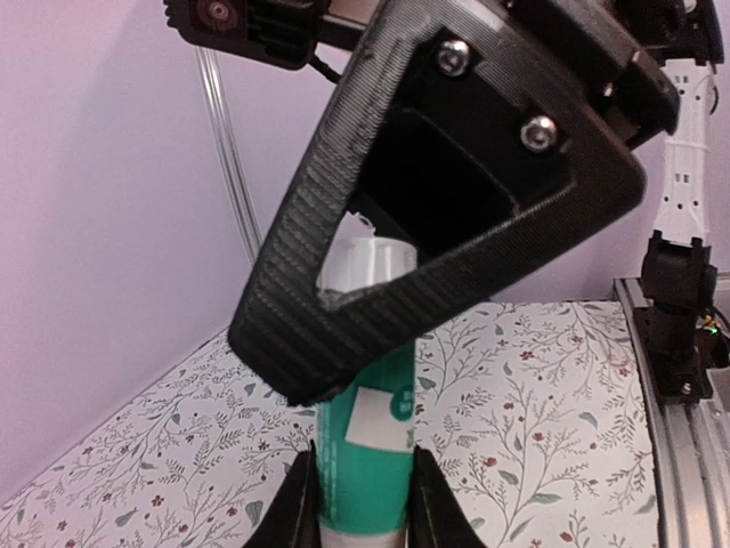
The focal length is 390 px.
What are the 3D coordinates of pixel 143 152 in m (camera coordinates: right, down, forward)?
(-0.400, -0.214, 0.614)

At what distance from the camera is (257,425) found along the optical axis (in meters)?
0.449

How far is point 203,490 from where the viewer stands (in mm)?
351

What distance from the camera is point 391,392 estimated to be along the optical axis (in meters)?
0.076

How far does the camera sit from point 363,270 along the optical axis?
68mm

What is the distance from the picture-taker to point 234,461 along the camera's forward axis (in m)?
0.390

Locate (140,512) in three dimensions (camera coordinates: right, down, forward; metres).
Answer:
(-0.243, 0.266, 0.322)

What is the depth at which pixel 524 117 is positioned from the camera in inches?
2.44

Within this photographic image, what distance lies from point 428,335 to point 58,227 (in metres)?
0.596

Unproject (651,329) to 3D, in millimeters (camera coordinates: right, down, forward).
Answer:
(350, 72, 376)

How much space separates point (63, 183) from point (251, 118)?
16.04 inches

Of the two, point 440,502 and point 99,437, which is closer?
point 440,502

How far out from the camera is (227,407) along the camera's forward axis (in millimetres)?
494

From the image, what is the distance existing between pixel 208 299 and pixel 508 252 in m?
0.764

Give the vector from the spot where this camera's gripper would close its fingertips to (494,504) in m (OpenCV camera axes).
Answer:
(0.113, 0.148, 0.184)

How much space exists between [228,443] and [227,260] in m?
0.462

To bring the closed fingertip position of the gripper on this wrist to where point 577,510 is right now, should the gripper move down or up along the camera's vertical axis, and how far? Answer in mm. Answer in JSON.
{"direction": "down", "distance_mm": 146}

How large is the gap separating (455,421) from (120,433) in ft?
1.536

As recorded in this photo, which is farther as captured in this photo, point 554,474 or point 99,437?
point 99,437

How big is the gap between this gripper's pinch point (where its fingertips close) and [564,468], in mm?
296

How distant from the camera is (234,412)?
1.568 ft

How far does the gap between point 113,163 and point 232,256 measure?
1.086 ft

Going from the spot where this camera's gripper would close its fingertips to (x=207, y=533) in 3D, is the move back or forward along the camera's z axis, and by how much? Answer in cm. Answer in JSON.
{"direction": "forward", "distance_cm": 20.1}

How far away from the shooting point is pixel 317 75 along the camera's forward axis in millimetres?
656

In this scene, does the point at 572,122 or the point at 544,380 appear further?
the point at 544,380

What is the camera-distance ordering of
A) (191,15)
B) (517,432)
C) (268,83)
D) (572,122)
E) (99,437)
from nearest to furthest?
(572,122) < (191,15) < (517,432) < (99,437) < (268,83)

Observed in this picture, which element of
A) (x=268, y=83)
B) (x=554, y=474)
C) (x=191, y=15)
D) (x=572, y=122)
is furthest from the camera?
(x=268, y=83)
